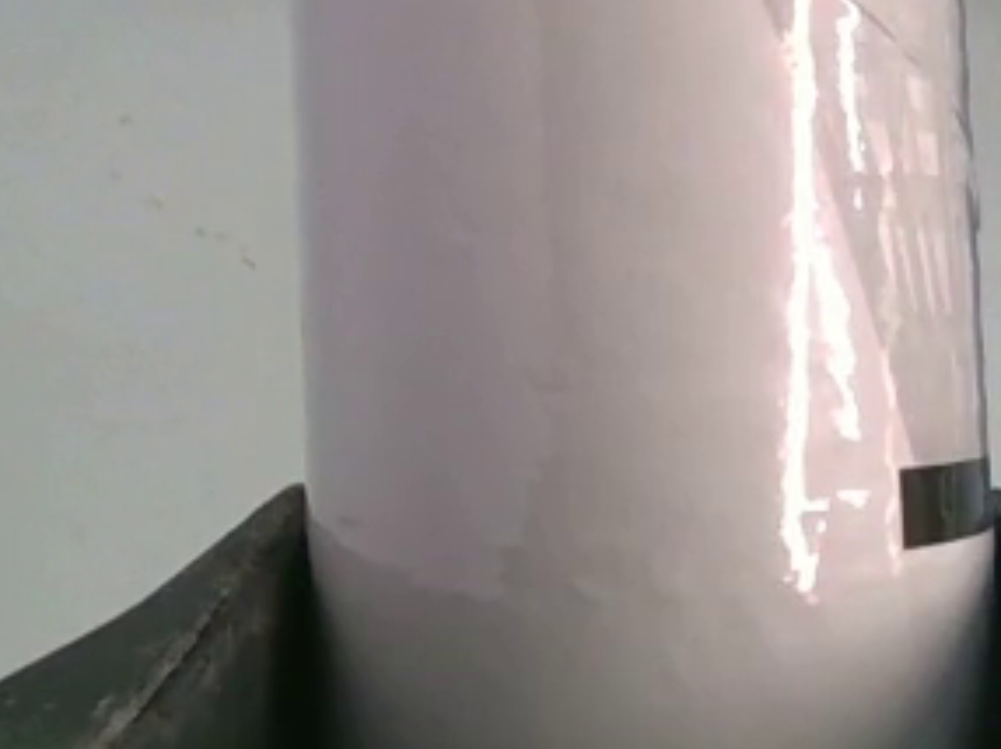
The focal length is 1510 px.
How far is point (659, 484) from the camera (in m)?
0.11
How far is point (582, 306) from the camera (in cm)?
10.7
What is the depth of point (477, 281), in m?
0.11
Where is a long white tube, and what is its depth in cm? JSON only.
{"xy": [628, 22], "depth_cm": 10.8}
